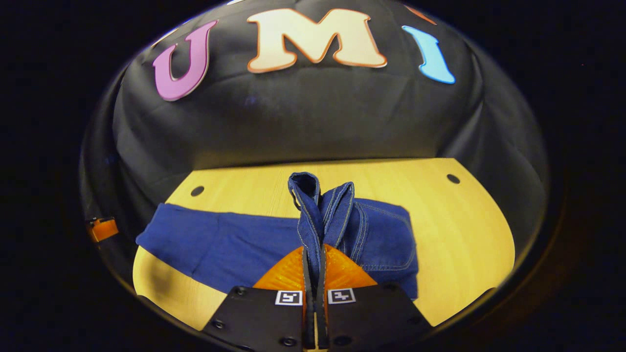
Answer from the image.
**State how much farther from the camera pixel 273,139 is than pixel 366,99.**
Approx. 6.3 centimetres

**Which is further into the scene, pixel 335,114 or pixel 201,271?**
Pixel 335,114

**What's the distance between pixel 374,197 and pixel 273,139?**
Approx. 31.6 centimetres

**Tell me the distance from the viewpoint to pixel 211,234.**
Approx. 27.3 centimetres

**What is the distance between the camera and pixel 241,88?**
Approx. 28.6 centimetres

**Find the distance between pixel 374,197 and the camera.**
Approx. 37.1 centimetres

